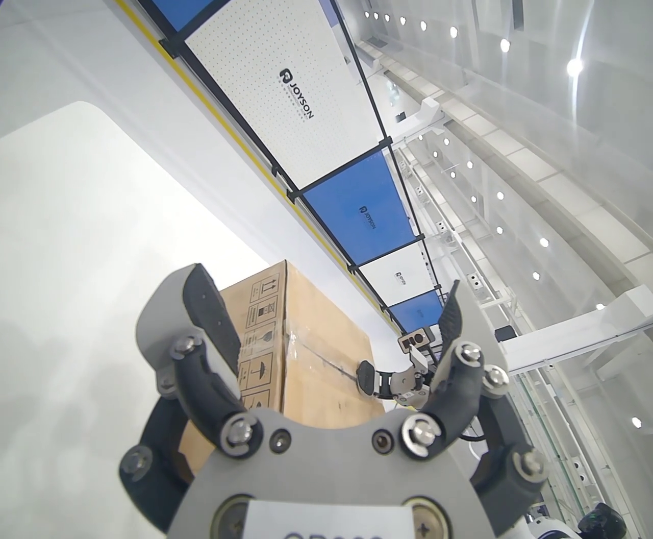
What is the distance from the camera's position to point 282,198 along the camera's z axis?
242.1cm

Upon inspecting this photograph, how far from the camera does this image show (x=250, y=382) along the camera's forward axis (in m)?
0.246

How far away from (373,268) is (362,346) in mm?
3157

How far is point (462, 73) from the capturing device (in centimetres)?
555.2

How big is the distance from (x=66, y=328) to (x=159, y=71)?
78.54 inches

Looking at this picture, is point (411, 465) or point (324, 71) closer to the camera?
point (411, 465)

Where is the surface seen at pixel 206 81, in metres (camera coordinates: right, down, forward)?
(-0.954, -1.430, 1.766)

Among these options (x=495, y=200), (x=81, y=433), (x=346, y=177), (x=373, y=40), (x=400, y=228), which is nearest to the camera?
(x=81, y=433)

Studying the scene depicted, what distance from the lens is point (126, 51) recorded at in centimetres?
125.5

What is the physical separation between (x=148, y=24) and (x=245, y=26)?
66.8 centimetres

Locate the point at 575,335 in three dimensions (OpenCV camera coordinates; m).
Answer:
(4.760, 1.278, 4.437)

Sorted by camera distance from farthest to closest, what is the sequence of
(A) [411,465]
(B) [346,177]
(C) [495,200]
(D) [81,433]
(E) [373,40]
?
1. (E) [373,40]
2. (C) [495,200]
3. (B) [346,177]
4. (D) [81,433]
5. (A) [411,465]

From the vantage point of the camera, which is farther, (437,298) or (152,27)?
(437,298)

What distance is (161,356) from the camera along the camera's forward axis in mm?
77

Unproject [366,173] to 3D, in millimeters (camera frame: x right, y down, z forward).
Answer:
(355, -992, 2493)

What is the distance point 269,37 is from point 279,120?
21.70 inches

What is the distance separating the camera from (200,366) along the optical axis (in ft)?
0.237

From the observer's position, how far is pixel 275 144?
7.142ft

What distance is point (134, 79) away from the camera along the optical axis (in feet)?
4.094

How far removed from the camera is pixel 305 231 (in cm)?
264.2

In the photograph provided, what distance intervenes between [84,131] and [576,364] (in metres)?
8.193

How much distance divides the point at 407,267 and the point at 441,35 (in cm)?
613.3

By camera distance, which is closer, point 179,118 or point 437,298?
point 179,118
